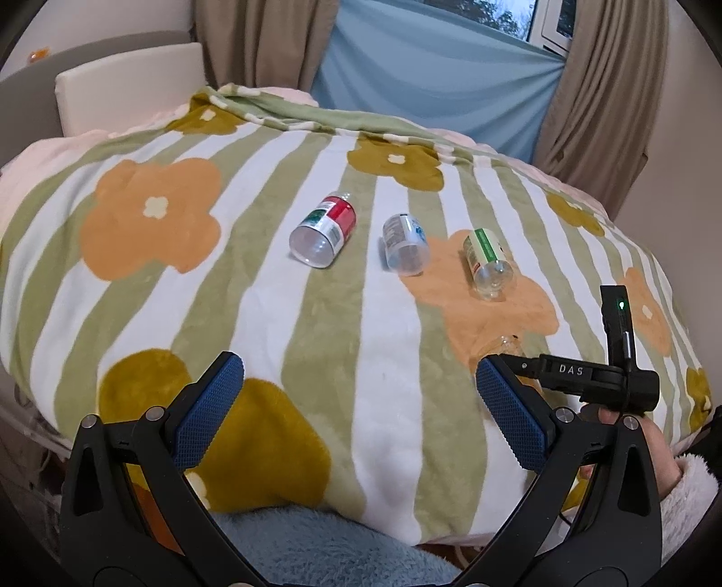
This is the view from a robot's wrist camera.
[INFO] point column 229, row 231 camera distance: 368 millimetres
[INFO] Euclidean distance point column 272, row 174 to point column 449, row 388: 463 millimetres
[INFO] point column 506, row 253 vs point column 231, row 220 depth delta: 69 millimetres
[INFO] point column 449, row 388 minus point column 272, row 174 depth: -223 millimetres
